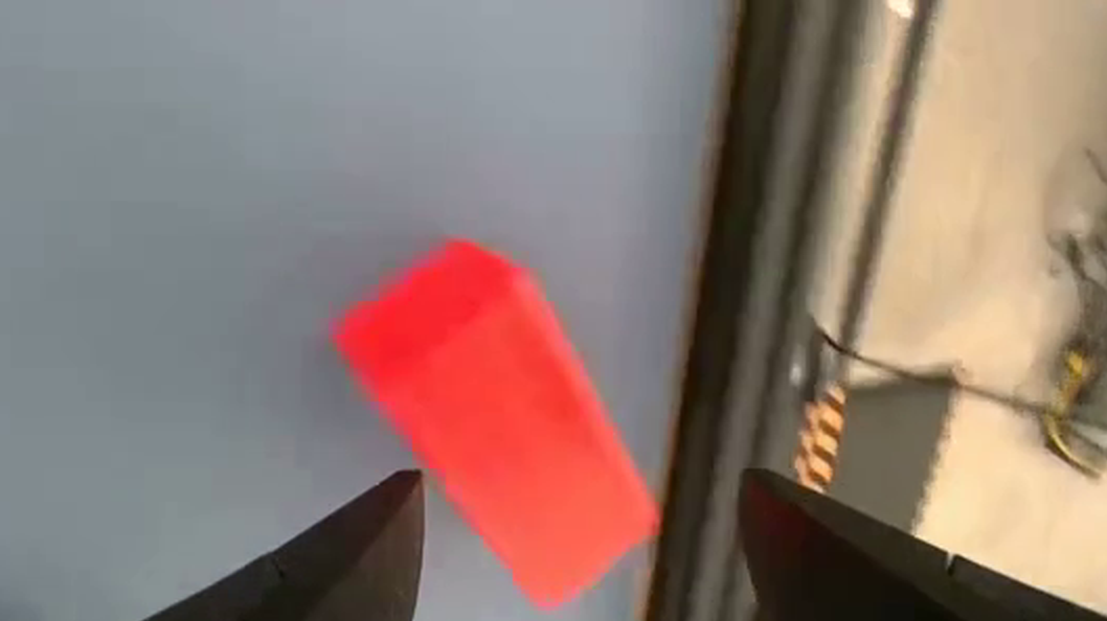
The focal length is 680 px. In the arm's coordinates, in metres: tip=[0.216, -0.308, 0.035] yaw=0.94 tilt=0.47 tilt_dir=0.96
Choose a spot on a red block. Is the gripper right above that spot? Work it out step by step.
Red block: at (496, 419)
Going straight down, the gripper lands at: (569, 486)
Error right in the image ≈ -0.013 m
Error up in the image ≈ 0.014 m
Image right, in the arm's axes = (cos(yaw), sin(yaw)) = (cos(0.94), sin(0.94)) = (0.590, 0.808)
Image up, in the arm's axes = (-sin(yaw), cos(yaw)) = (-0.808, 0.590)
Move = error right * image right + error up * image up = -0.013 * (0.590, 0.808) + 0.014 * (-0.808, 0.590) = (-0.019, -0.002) m
Target = tip + move = (0.216, -0.308) + (-0.019, -0.002) = (0.197, -0.310) m
Distance to move = sqrt((-0.019)^2 + (-0.002)^2) = 0.019 m
Lined up (within 0.02 m)? 0.019 < 0.02, so yes
